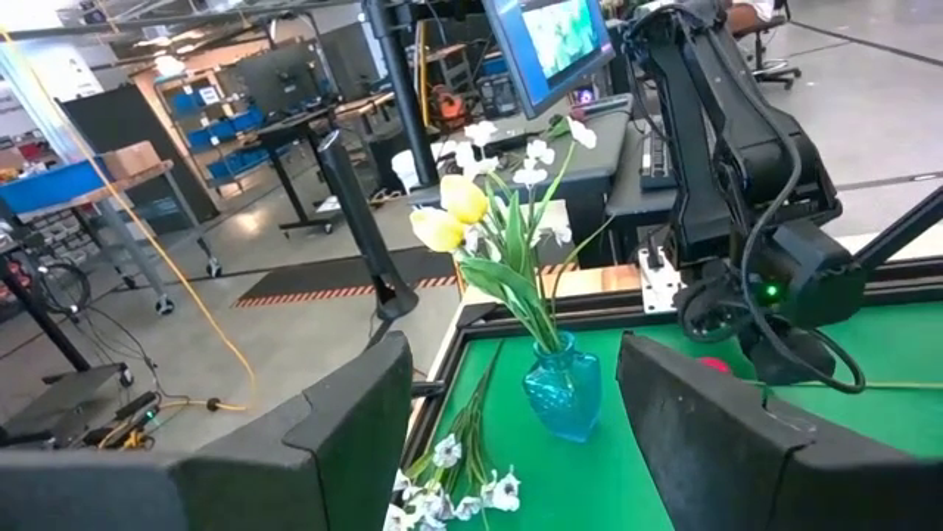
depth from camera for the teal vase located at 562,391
49.9 cm
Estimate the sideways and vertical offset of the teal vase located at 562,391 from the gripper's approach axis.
right 7.9 cm; down 23.4 cm
